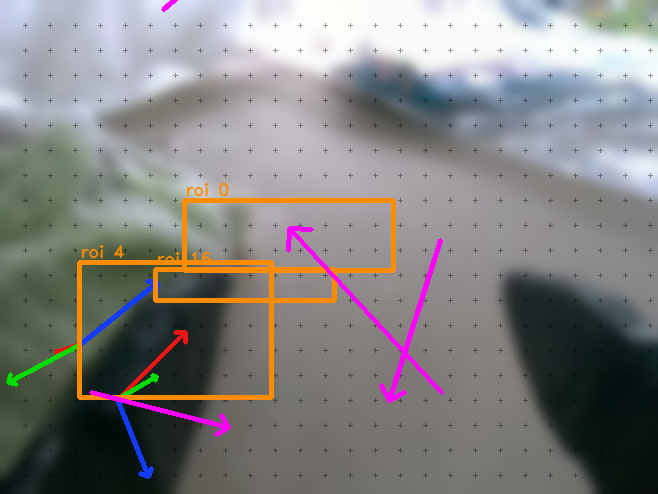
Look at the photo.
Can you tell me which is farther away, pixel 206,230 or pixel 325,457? Pixel 206,230
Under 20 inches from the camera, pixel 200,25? Yes
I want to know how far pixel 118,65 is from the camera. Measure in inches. Approx. 13.8 inches
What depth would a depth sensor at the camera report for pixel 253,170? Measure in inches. Approx. 10.6 inches
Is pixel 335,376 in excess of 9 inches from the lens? No
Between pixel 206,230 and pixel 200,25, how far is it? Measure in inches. Approx. 11.8 inches
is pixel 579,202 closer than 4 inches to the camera No
